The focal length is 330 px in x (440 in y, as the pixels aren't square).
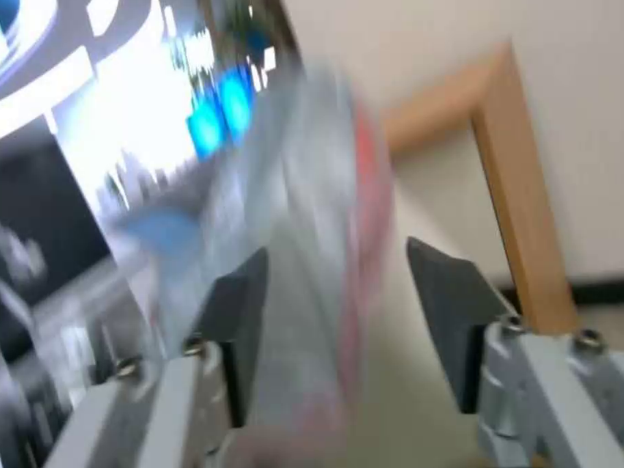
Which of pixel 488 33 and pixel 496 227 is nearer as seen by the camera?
pixel 496 227

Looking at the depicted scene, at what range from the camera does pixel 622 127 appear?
561 mm

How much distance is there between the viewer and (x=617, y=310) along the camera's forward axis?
649 mm

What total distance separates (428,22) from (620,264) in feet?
1.68

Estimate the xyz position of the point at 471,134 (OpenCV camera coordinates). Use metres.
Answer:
(0.174, -0.082, 0.361)

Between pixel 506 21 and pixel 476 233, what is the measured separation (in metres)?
0.37

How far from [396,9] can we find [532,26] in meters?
0.24

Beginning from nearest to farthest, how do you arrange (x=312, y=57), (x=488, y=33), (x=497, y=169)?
(x=497, y=169)
(x=488, y=33)
(x=312, y=57)

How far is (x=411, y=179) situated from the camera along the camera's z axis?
16.34 inches

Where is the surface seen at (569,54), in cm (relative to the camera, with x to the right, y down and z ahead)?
(44.0, -23.0, 56.1)

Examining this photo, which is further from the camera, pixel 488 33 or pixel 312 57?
pixel 312 57

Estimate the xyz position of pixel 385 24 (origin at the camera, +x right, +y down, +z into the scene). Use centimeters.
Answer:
(15.3, -33.0, 69.5)

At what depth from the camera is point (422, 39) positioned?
0.67 metres

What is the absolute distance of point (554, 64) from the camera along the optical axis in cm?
57.5

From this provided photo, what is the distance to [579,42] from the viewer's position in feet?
1.80

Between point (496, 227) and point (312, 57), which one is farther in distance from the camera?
point (312, 57)

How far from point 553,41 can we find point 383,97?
31.4cm

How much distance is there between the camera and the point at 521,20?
0.58m

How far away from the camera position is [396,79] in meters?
0.72

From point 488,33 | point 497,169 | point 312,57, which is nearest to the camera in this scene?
point 497,169

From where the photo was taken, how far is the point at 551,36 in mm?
564

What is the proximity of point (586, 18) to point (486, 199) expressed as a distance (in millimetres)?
371
